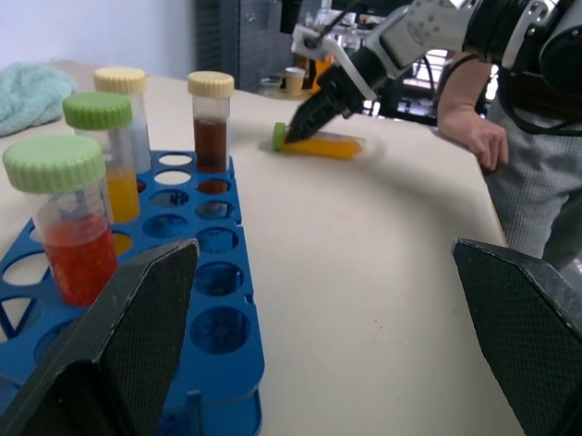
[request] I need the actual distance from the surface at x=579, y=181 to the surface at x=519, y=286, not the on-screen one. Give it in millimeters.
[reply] From the surface at x=579, y=181 to the surface at x=519, y=286 it is 864 mm.
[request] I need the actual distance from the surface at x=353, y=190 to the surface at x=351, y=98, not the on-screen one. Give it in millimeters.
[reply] From the surface at x=353, y=190 to the surface at x=351, y=98 it is 113 mm.
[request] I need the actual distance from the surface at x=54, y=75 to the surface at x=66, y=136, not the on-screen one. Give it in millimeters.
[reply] From the surface at x=54, y=75 to the surface at x=66, y=136 it is 436 mm.
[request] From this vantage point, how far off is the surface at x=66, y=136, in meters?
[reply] The camera is separated from the surface at x=66, y=136 by 0.154 m.
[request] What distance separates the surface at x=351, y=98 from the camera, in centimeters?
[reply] The surface at x=351, y=98 lies at roughly 41.9 cm from the camera.
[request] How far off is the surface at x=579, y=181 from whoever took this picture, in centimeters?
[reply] From the lens, the surface at x=579, y=181 is about 73.7 cm away.
